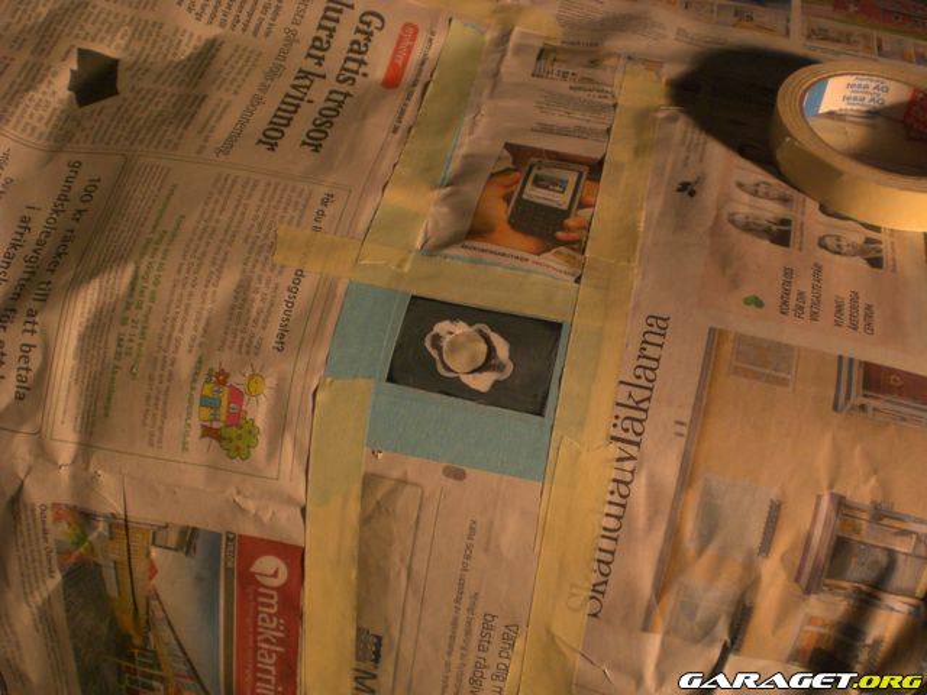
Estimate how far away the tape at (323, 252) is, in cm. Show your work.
Edges: (274, 244), (358, 260)
Physical span ≈ 3.1 cm
Apparent span = √((358 - 274)² + (260 - 244)²) = 86 px
Focal length ≈ 1020 px
Distance from the camera = focal length · physical span / apparent span = 1020 · 3.1 / 86 = 36.8 cm
